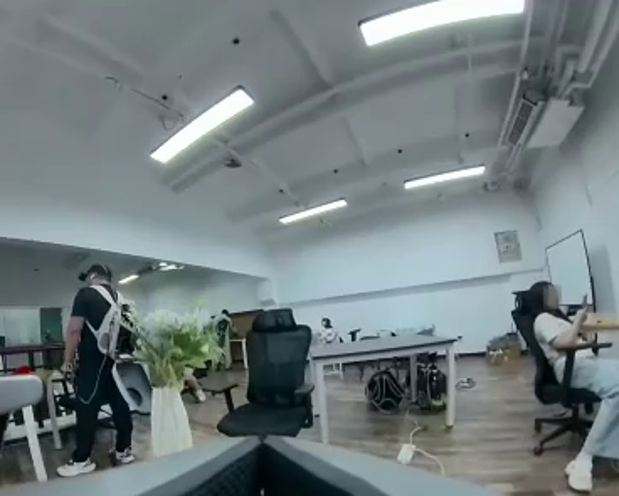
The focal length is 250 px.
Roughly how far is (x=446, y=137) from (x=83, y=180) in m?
5.074

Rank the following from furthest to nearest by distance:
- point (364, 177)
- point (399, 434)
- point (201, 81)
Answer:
point (364, 177)
point (201, 81)
point (399, 434)

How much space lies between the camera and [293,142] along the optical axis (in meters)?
3.700

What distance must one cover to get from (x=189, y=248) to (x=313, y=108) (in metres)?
2.825

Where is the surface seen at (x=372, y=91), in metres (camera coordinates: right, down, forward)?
(0.731, -1.753, 2.789)

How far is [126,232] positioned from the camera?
3020 mm

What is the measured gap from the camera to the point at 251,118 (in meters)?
3.196

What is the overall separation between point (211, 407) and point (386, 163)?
4.435m

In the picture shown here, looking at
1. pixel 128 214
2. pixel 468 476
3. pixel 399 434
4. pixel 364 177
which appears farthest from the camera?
pixel 364 177

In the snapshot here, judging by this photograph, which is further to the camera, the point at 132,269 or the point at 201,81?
the point at 132,269

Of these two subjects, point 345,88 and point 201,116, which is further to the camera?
point 345,88

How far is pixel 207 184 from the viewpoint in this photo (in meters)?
4.223

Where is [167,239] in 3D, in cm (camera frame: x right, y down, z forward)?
(-220.3, -21.4, 365.2)

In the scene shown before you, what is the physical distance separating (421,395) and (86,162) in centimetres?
489.4

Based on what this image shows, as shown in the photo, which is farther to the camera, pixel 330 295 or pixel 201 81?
pixel 330 295

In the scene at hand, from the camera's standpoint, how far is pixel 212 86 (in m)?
2.623

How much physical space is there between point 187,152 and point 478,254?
5173mm

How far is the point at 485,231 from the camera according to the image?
4.539 metres

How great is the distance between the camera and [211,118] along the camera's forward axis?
2.079 meters

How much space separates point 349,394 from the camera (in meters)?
2.937

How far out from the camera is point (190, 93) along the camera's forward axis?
2.606m

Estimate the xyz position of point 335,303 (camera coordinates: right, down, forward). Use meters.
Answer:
(0.583, 1.179, 5.454)

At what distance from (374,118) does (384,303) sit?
333.8cm
